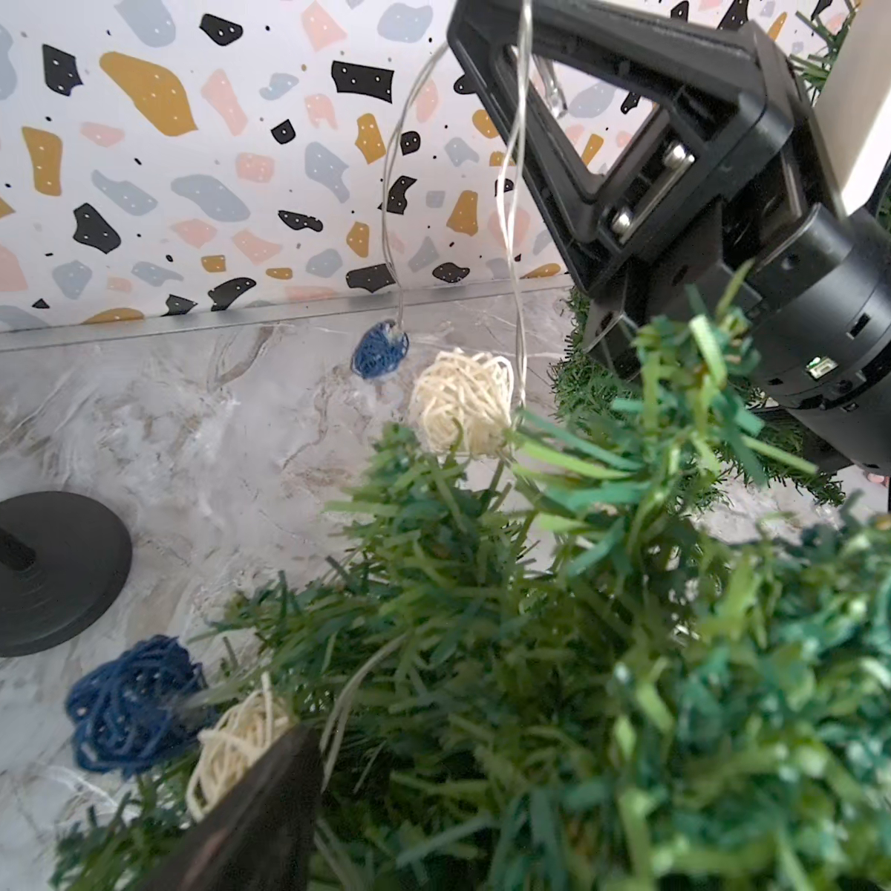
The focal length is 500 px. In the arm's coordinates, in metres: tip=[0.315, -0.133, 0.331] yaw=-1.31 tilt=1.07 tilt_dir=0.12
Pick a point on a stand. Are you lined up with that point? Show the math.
Stand: at (28, 572)
Where the gripper would land if lowered straight down: (403, 797)
Gap right in the image ≈ -0.273 m
Gap up in the image ≈ 0.125 m
Image right, in the arm's axes = (cos(yaw), sin(yaw)) = (cos(-1.31), sin(-1.31)) = (0.258, -0.966)
Image up, in the arm's axes = (-sin(yaw), cos(yaw)) = (0.966, 0.258)
Move = gap right * image right + gap up * image up = -0.273 * (0.258, -0.966) + 0.125 * (0.966, 0.258) = (0.050, 0.296) m
New position = tip + move = (0.315, -0.133) + (0.050, 0.296) = (0.365, 0.163) m
Length of the move = sqrt(0.050^2 + 0.296^2) = 0.300 m
Lined up (within 0.02 m)? 0.300 >= 0.02, so no
